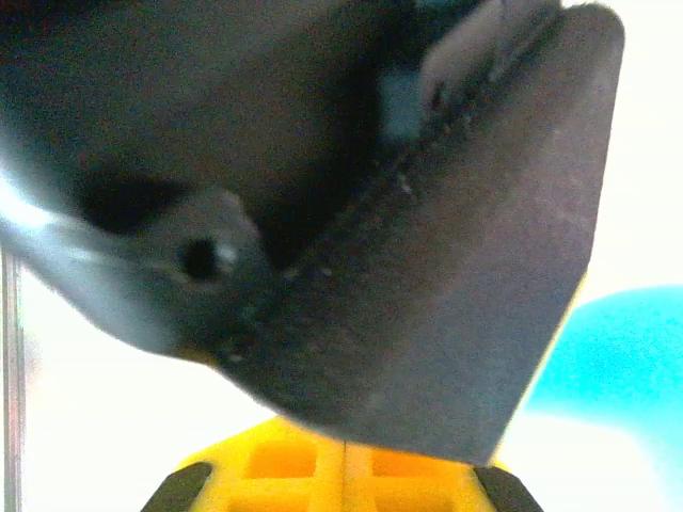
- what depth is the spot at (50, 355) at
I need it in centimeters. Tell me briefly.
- About 21.9 centimetres from the camera.
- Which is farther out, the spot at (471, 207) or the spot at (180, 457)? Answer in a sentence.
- The spot at (180, 457) is deeper.
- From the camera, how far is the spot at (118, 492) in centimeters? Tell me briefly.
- Roughly 19.5 centimetres.
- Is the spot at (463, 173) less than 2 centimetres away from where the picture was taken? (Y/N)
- N.
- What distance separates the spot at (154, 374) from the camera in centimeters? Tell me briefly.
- 22.9 centimetres from the camera.
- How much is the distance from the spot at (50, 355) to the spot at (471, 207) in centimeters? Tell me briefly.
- Looks like 25.1 centimetres.
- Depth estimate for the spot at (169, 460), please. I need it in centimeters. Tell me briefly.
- Roughly 20.9 centimetres from the viewpoint.
